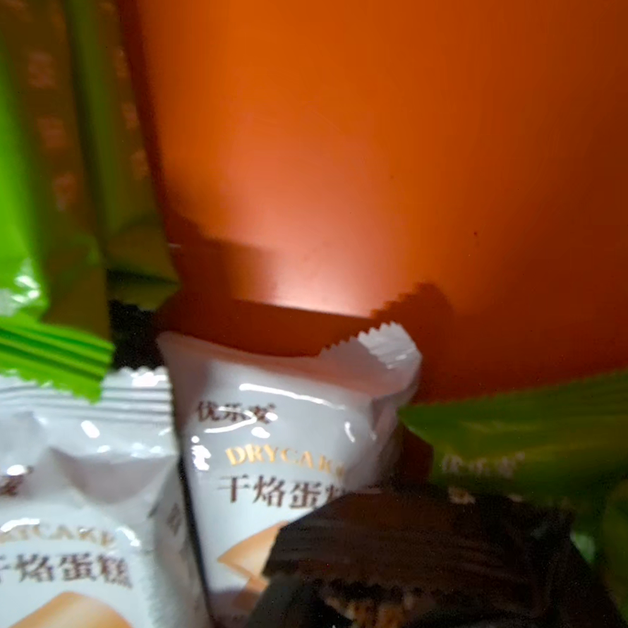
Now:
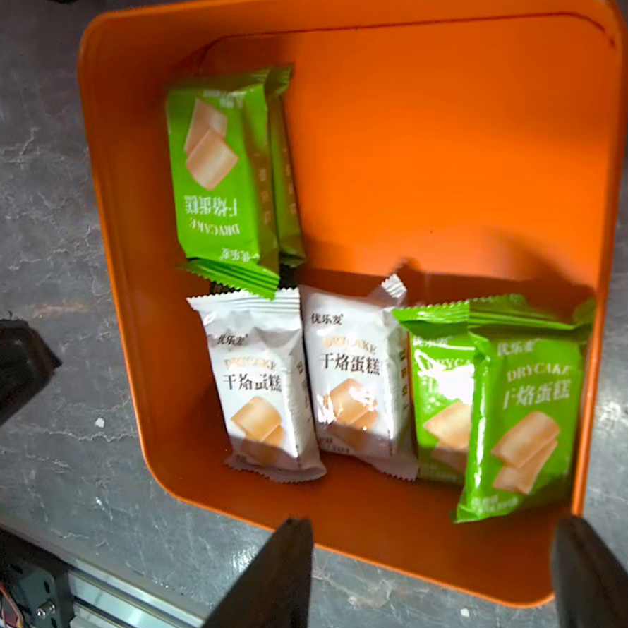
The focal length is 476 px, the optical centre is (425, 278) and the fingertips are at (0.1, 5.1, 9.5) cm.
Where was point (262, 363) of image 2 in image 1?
[78, 534]
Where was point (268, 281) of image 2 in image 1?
[79, 355]
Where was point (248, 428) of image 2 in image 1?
out of view
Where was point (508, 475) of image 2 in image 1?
out of view
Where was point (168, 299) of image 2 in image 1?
out of view
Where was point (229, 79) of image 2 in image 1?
out of view
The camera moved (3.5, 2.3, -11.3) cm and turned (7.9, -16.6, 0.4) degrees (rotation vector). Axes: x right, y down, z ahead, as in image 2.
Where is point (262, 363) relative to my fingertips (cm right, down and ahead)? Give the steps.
Match in image 1: (78, 534)
Lens distortion: small
Without the rotation = (78, 534) rotated by (-7.9, 16.6, -0.4) degrees = (240, 580)
Parallax in y = 580 - 363 = 217 px
Pixels from centre = 580 - 278 = 302 px
Depth = (focal length * move down - pixels from centre * move ahead) / parallax = (476 * 2.3 - 302 * (-11.3)) / 217 = (1094.8 - (-3412.6)) / 217 = 4507.4 / 217 = 20.8 cm
Right of the camera ~ -7.1 cm
Down from the camera ~ 3.4 cm
From the fingertips = (right, down, depth) - fingertips = (-7.1, 3.4, 20.8) - (0.1, 5.1, 9.5) = (-7.2, -1.7, 11.3) cm
Would the fingertips close on that exact spot? no
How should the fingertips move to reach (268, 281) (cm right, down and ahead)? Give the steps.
Match in image 1: (79, 355)
Lens distortion: small
Without the rotation = (79, 355) rotated by (-7.9, 16.6, -0.4) degrees = (251, 410)
Parallax in y = 410 - 281 = 129 px
Pixels from centre = 410 - 278 = 132 px
Depth = (focal length * move down - pixels from centre * move ahead) / parallax = (476 * 2.3 - 132 * (-11.3)) / 129 = (1094.8 - (-1491.6)) / 129 = 2586.4 / 129 = 20.0 cm
Right of the camera = (x - centre x) * depth / focal length = (268 - 425) * 20.0 / 476 = -6.6 cm
Down from the camera = (y - centre y) * depth / focal length = (281 - 278) * 20.0 / 476 = 0.1 cm
From the fingertips = (right, down, depth) - fingertips = (-6.6, 0.1, 20.0) - (0.1, 5.1, 9.5) = (-6.7, -5.0, 10.5) cm
Would the fingertips close on that exact spot? no
